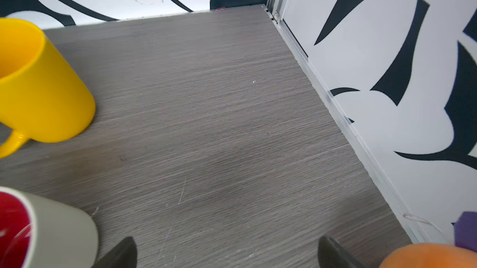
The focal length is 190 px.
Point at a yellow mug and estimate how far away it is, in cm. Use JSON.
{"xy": [29, 90], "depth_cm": 16.5}
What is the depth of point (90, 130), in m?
0.243
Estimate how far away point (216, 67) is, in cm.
31.5
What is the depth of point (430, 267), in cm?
13.4
